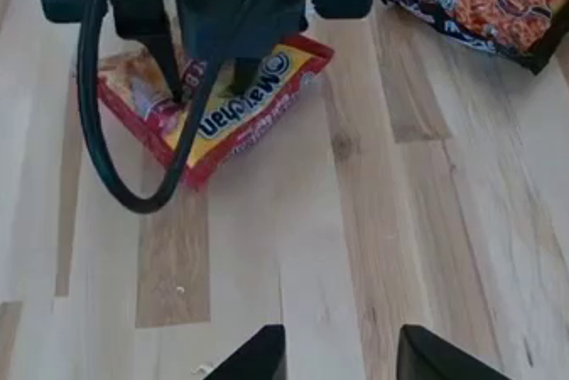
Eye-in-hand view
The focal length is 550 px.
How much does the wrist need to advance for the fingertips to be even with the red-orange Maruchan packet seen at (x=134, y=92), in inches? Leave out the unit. 10.9
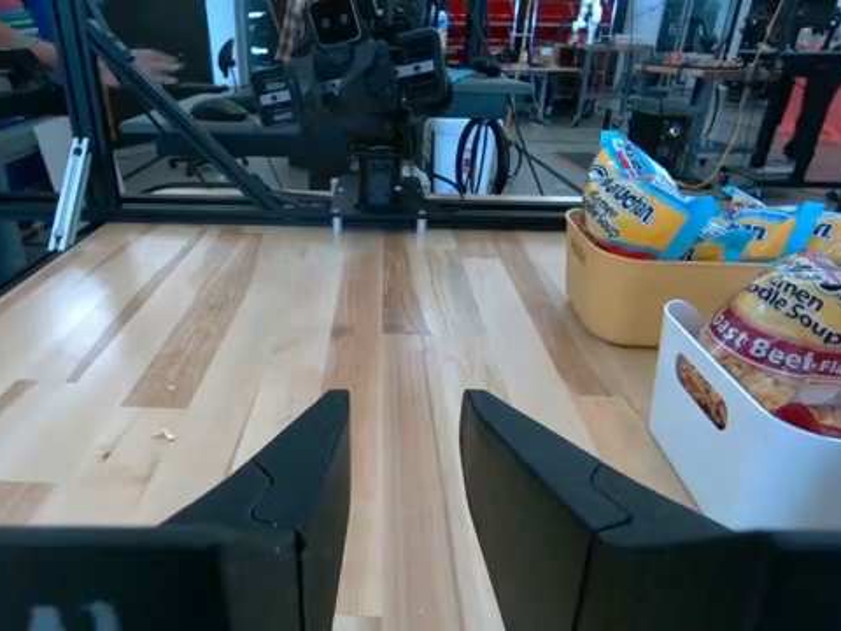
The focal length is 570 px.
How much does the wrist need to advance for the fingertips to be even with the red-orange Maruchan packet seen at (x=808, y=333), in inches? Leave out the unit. 6.3
